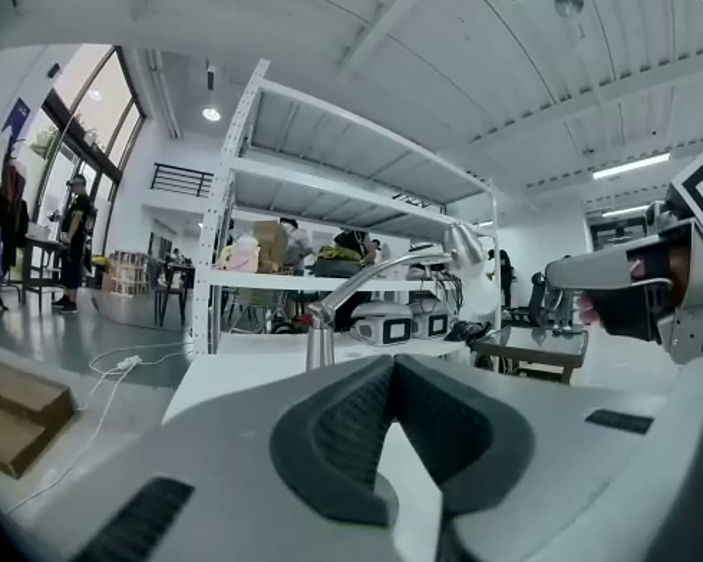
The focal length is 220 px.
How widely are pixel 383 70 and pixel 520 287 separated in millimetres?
5128

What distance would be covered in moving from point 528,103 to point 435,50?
1.208 meters

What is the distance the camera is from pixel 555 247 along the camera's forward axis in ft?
11.213

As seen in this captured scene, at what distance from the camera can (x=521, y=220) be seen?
4.011 metres

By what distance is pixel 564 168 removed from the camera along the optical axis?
217.4 cm

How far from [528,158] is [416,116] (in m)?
1.993

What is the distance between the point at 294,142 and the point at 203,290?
39.63 inches

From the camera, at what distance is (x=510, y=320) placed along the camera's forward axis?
8.016 feet

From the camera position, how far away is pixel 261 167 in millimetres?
729

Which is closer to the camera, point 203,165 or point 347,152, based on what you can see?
point 347,152

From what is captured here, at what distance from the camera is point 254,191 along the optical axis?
979 millimetres

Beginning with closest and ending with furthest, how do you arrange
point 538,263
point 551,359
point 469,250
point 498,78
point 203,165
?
point 469,250 → point 551,359 → point 498,78 → point 538,263 → point 203,165

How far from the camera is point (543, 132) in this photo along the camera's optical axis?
1614 mm

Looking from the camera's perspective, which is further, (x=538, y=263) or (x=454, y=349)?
(x=538, y=263)

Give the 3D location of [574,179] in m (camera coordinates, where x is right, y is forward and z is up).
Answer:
(3.789, 2.244, 1.615)

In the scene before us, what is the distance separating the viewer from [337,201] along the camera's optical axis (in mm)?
1073

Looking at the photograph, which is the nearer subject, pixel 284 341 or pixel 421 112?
pixel 284 341

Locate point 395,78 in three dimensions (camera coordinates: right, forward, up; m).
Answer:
(0.329, 1.424, 1.839)

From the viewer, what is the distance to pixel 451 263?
25.0cm

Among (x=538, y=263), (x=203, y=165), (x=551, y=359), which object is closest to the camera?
(x=551, y=359)

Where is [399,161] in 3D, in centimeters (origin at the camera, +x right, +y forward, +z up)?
(30.5, 127.8, 80.0)

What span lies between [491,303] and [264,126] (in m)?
1.351

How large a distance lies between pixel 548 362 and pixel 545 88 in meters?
2.406
